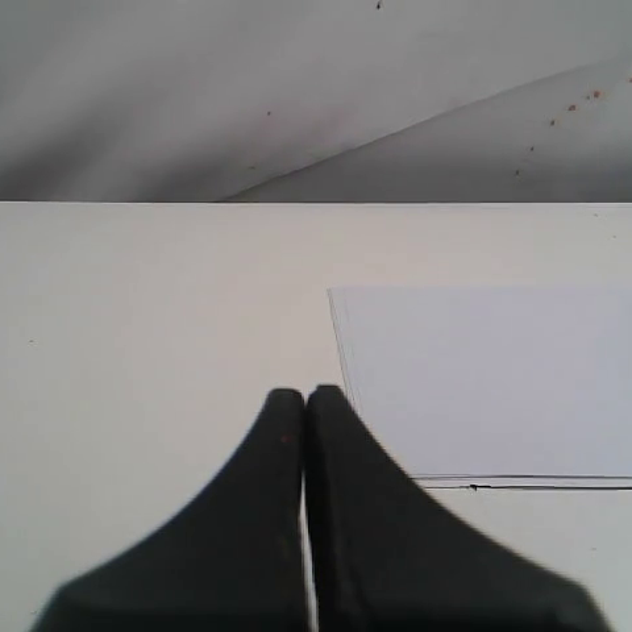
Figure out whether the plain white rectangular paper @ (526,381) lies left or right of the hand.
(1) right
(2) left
(1) right
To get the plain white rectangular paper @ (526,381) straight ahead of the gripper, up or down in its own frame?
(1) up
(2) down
(2) down
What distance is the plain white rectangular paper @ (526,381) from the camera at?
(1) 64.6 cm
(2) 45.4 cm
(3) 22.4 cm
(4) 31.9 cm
(2) 45.4 cm
